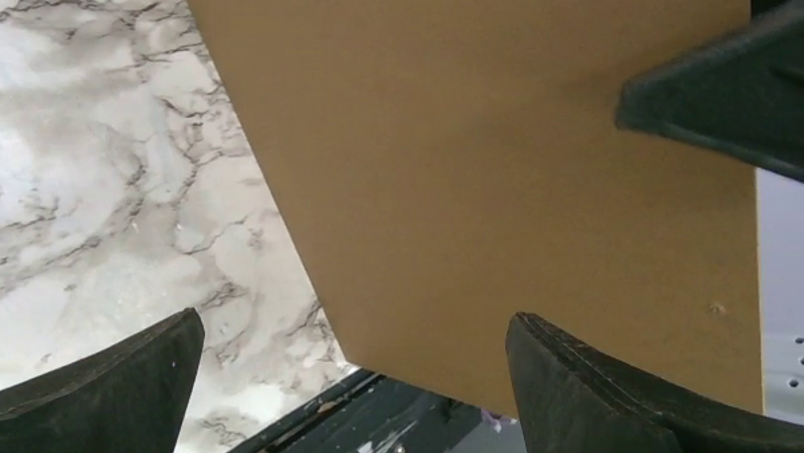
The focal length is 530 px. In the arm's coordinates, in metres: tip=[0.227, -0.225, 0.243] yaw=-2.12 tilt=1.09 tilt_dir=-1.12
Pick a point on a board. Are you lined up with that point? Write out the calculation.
Board: at (483, 161)
Spot straight below the gripper: (89, 282)
Offset right in the image ≈ 0.099 m
Offset up in the image ≈ 0.060 m
Image right, in the arm's axes = (cos(yaw), sin(yaw)) = (cos(-2.12), sin(-2.12)) = (-0.522, -0.853)
Image up, in the arm's axes = (-sin(yaw), cos(yaw)) = (0.853, -0.522)
Move = offset right × image right + offset up × image up = 0.099 × (-0.522, -0.853) + 0.060 × (0.853, -0.522) = (0.000, -0.116) m
Goal = tip + move = (0.227, -0.225) + (0.000, -0.116) = (0.227, -0.341) m
Length of the move = √(0.000² + (-0.116)²) = 0.116 m
Lined up (within 0.02 m)? 0.116 ≥ 0.02, so no
